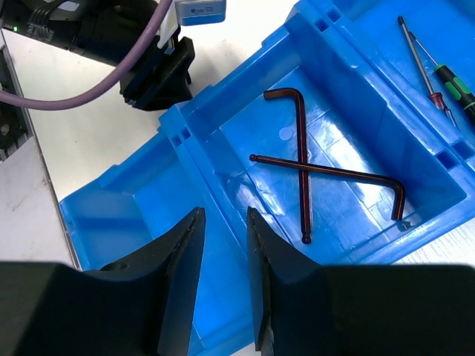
- By how much, and which way, is the brown hex key located at (292, 93) off to the side of the gripper?
(A) 67 millimeters to the right
(B) 67 millimeters to the left
- A
- The gripper must shift which way to line up with the green screwdriver, left or right?
(A) right
(B) left
- A
- how much further does the gripper need to advance to be level with the green screwdriver
(A) 316 millimeters
(B) 158 millimeters
- B
